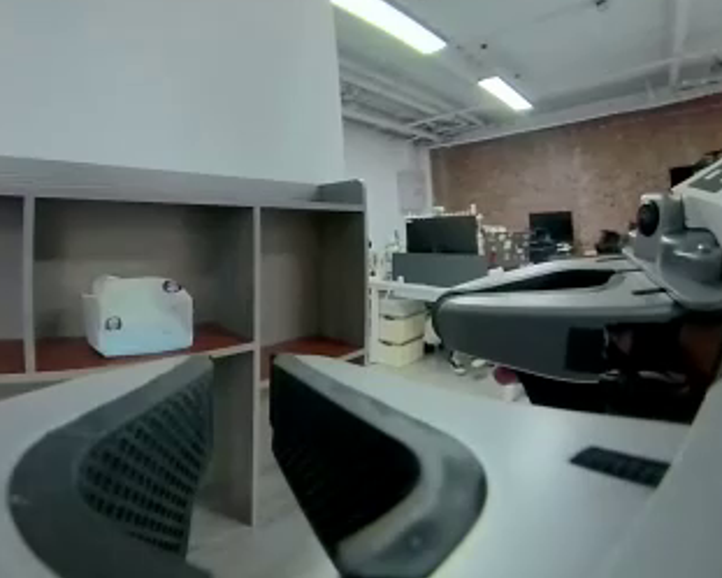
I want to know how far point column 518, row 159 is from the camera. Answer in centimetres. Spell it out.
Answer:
four hundred eighty-four centimetres
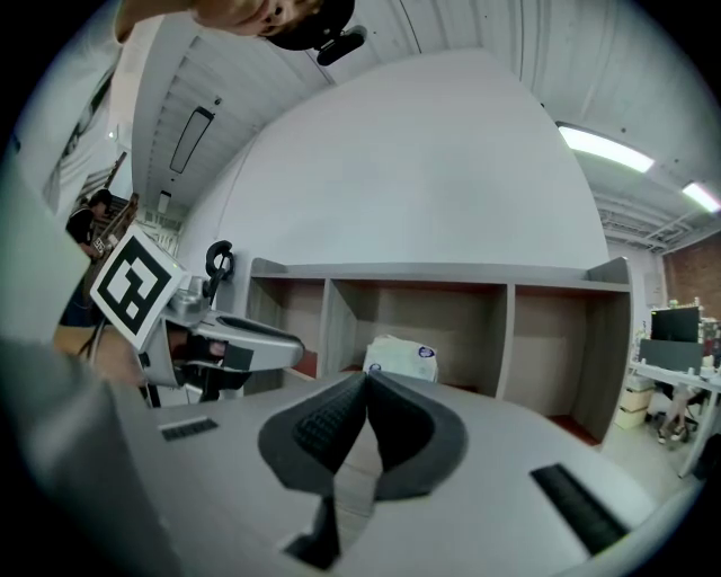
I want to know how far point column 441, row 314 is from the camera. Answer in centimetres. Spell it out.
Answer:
thirty-five centimetres
